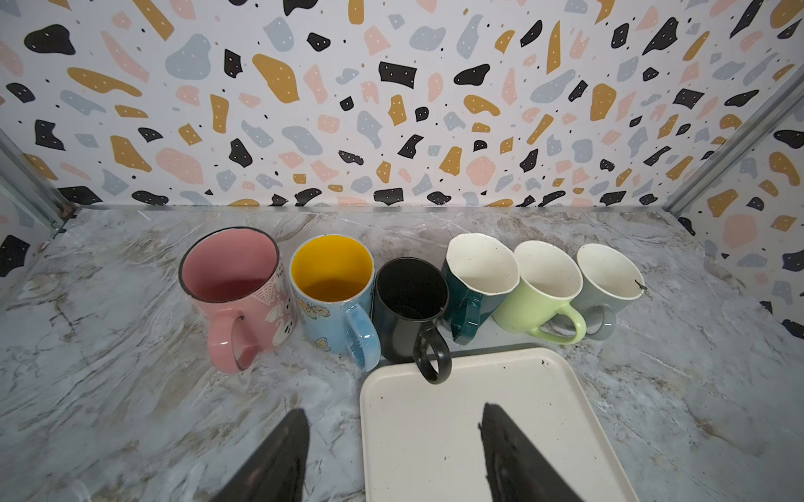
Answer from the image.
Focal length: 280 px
<question>Quick one: in the image, is the pale green mug at column 551, row 279 right of the black mug at column 411, row 293 or left of it?
(A) right
(B) left</question>
<answer>(A) right</answer>
<question>Is the dark green mug at column 481, row 267 outside the sphere of radius 200 mm centered on the gripper fingertips?
(A) Yes
(B) No</question>
<answer>(A) Yes</answer>
